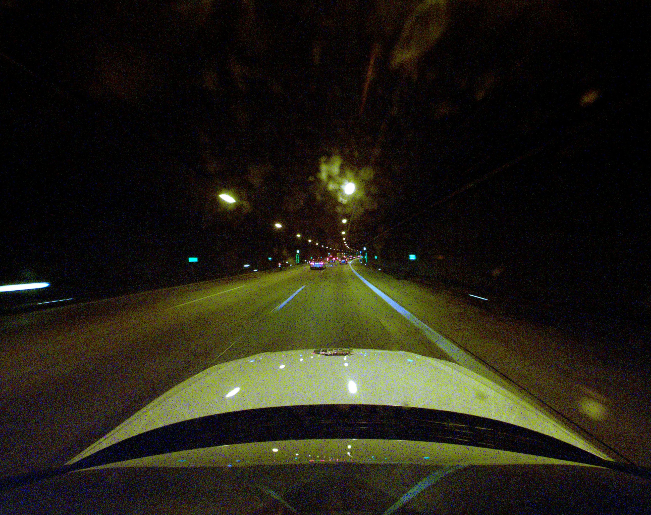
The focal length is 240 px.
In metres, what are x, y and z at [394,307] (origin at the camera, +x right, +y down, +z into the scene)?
(1.90, 1.52, 7.23)

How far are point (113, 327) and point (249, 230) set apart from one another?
22.7 meters

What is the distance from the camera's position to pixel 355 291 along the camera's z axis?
10695 millimetres

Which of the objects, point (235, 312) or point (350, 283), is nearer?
point (235, 312)

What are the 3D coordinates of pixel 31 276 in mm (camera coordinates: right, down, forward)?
(-10321, 703, 8428)

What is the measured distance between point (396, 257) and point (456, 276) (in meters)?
11.5

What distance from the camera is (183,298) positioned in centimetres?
941

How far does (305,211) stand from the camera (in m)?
18.7

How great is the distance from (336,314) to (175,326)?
12.3ft

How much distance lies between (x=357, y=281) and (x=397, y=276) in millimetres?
4860

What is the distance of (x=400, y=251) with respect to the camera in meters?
21.3

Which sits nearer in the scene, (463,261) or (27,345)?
(27,345)

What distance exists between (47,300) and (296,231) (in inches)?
927

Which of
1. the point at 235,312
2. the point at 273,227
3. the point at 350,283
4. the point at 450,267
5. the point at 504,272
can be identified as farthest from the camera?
the point at 273,227

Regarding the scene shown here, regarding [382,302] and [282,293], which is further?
[282,293]

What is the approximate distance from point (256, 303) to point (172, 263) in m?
10.9

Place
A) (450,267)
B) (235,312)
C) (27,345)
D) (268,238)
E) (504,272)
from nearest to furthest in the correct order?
(27,345) → (235,312) → (504,272) → (450,267) → (268,238)

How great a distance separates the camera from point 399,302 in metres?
7.96

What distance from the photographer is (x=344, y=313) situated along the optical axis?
6495mm

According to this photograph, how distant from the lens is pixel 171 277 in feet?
51.0

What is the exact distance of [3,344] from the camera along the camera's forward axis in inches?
175

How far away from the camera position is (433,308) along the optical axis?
278 inches

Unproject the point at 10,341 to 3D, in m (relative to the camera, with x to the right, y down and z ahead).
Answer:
(-6.02, 1.59, 4.60)
